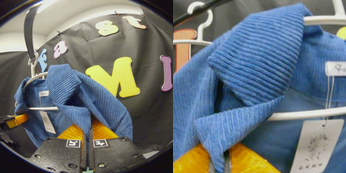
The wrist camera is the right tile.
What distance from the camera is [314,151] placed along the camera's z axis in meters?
0.153

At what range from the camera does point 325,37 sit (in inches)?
6.20

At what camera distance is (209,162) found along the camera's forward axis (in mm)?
100

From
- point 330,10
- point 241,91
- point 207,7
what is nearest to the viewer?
point 241,91

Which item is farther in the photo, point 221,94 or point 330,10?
point 330,10

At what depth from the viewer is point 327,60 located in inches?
5.89

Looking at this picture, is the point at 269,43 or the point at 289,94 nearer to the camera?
the point at 269,43

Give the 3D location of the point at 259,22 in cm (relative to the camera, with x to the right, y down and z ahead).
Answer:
(0.2, -5.3, 11.1)

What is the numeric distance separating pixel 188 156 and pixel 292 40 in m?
0.121

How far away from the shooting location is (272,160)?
0.499 feet

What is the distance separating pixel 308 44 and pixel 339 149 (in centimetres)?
13.7

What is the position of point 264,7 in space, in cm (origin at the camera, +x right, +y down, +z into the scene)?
(3.3, -30.7, 49.9)

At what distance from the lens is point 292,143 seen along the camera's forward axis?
152mm

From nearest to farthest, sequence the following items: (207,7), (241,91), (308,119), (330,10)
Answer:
(241,91) < (308,119) < (207,7) < (330,10)

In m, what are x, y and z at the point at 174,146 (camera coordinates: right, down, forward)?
(-0.075, 0.067, 0.126)

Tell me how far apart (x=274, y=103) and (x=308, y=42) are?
0.274ft

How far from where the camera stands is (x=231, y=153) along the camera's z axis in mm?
114

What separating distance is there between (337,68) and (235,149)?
0.409 feet

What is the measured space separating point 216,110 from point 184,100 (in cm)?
3.0

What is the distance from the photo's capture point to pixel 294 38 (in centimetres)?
10.8

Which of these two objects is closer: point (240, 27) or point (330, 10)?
point (240, 27)

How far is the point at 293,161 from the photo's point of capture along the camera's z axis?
155mm

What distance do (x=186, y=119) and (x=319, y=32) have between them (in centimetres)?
16.0
